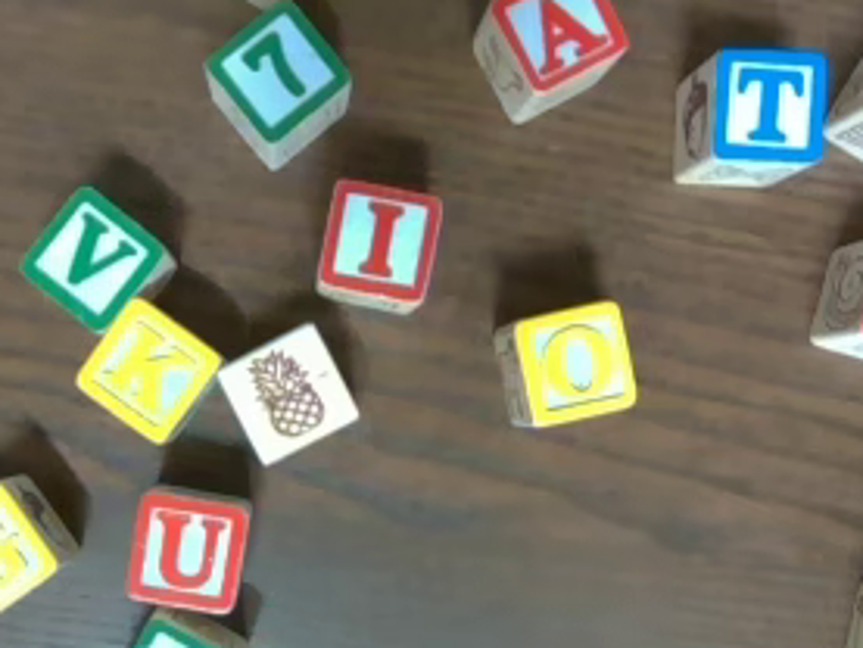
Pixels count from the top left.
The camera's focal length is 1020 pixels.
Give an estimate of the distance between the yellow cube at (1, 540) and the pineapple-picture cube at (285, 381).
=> Approximately 90 millimetres.
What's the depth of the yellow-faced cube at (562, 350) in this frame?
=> 277 millimetres, roughly.
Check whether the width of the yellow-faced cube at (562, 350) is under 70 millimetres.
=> Yes
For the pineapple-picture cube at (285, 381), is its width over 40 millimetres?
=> No
